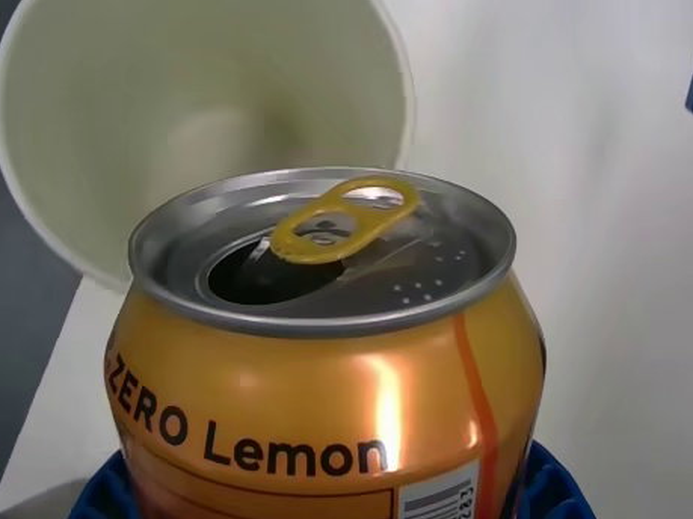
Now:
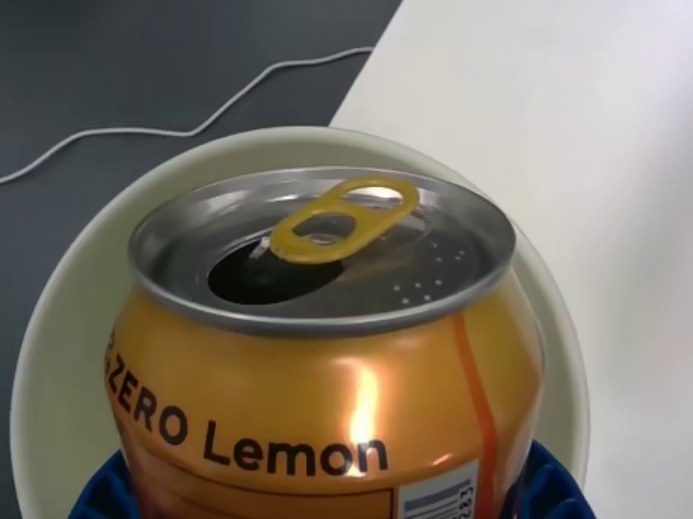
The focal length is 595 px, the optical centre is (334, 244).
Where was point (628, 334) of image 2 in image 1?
[469, 140]
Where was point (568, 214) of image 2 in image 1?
[411, 53]
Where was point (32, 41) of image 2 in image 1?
out of view
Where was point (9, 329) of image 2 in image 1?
out of view
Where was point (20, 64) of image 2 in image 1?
out of view
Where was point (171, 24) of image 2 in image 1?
out of view
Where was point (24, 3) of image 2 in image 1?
out of view
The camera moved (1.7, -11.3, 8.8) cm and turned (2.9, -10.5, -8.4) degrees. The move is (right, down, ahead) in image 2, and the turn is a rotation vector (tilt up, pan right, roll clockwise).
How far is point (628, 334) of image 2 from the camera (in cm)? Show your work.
In image 1: (469, 140)
Lens distortion: small
With the camera's turn undone = (469, 140) rotated by (-2.9, 10.5, 8.4) degrees = (601, 195)
Shift in y = 195 - 334 = -139 px
Pixels from centre = 195 - 244 = -49 px
Depth = (focal length * move down - pixels from centre * move ahead) / shift = (595 * (-11.3) - (-49) * 8.8) / (-139) = (-6723.5 - (-431.2)) / (-139) = -6292.3 / (-139) = 45.3 cm
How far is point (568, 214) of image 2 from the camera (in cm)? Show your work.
In image 1: (411, 53)
Lens distortion: small
With the camera's turn undone = (411, 53) rotated by (-2.9, 10.5, 8.4) degrees = (550, 100)
Shift in y = 100 - 214 = -114 px
Pixels from centre = 100 - 244 = -144 px
Depth = (focal length * move down - pixels from centre * move ahead) / shift = (595 * (-11.3) - (-144) * 8.8) / (-114) = (-6723.5 - (-1267.2)) / (-114) = -5456.3 / (-114) = 47.9 cm
